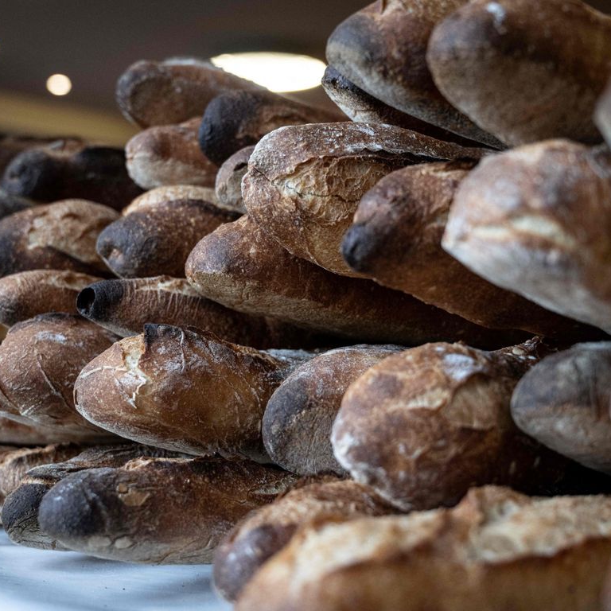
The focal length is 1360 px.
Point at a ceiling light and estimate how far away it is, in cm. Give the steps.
Location: (274, 70)
Edges: (210, 60), (321, 75)
Size in pixels = √((321 − 210)² + (75 − 60)²) = 112 px
Physical size ≈ 35.0 cm
Distance = focal length × physical size / size in pixels = 1360 × 35.0 / 112 = 425.0 cm
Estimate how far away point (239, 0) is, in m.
3.72
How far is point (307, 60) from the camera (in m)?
4.16
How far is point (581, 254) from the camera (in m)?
1.88
